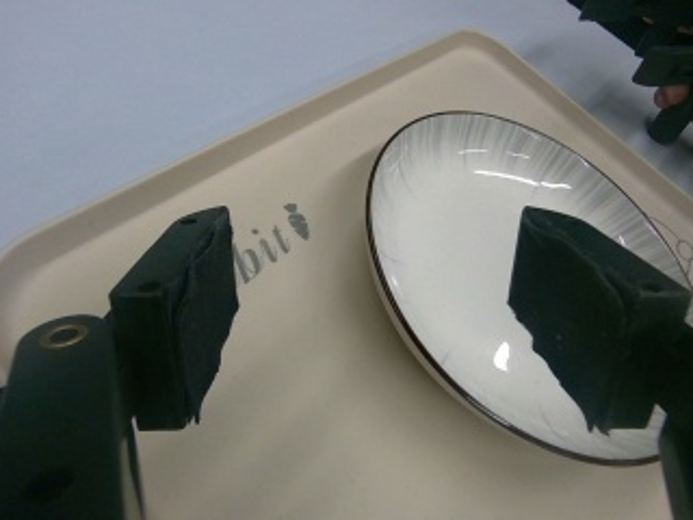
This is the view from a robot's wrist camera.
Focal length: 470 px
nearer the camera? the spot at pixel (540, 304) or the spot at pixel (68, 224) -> The spot at pixel (540, 304)
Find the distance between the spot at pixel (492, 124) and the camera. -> 10.2 inches
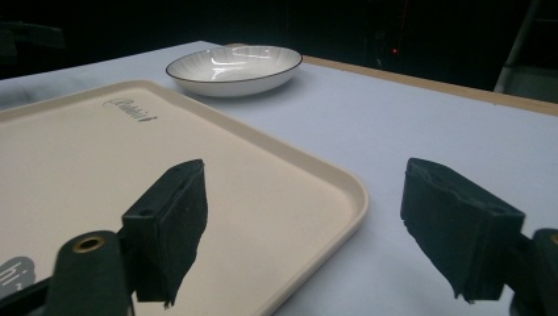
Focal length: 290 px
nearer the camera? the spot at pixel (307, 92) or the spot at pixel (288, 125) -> The spot at pixel (288, 125)
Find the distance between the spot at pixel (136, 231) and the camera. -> 2.5 inches
